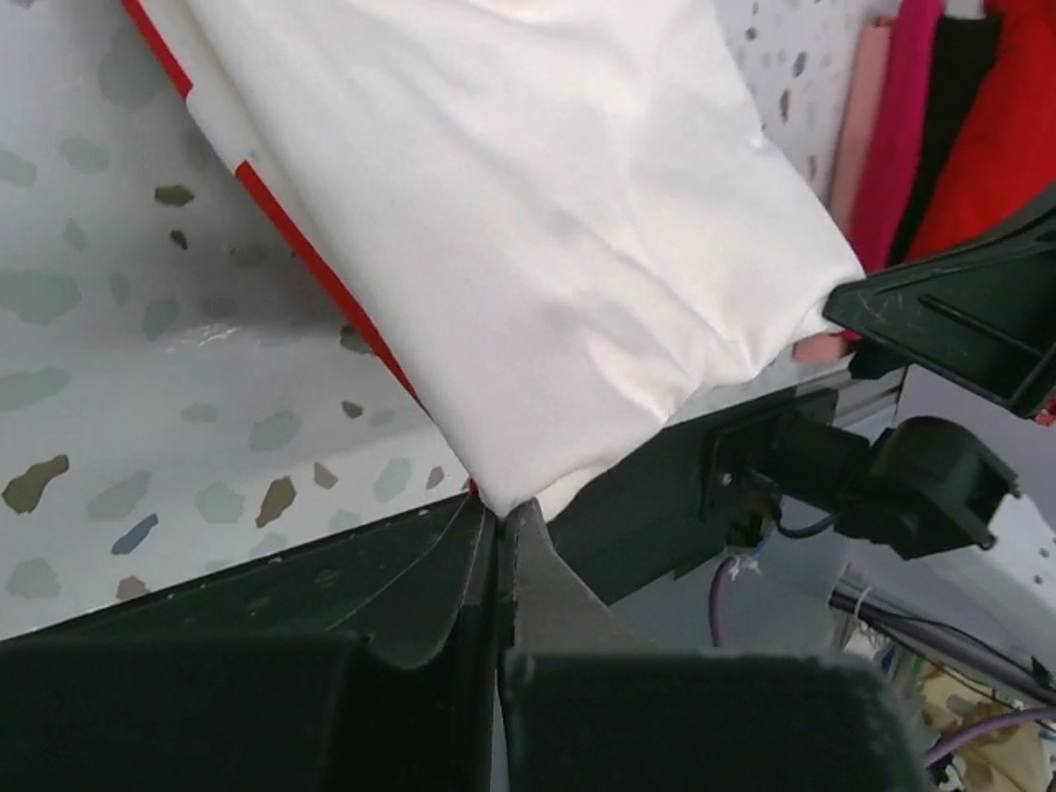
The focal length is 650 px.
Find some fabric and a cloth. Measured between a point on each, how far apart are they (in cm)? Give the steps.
Fabric: pixel (893, 160), depth: about 42.6 cm
Cloth: pixel (870, 56), depth: about 42.8 cm
Difference in the image plane: about 7.2 cm
Depth difference = 42.8 - 42.6 = 0.2 cm
Distance = sqrt(difference in the image plane^2 + depth difference^2) = sqrt(7.2^2 + 0.2^2) = 7.2 cm
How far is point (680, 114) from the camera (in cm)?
26.7
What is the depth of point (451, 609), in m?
0.082
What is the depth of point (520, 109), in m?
0.212
